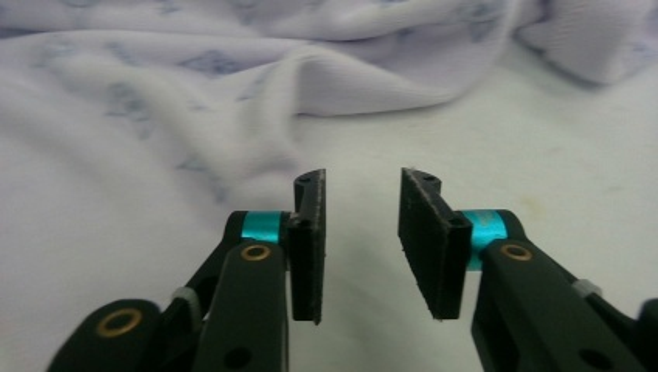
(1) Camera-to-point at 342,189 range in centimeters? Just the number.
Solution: 14.2
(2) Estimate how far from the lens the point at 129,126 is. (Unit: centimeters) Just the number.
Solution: 13.0
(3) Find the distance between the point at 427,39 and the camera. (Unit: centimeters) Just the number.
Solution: 17.3
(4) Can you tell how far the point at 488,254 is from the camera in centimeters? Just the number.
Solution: 6.8
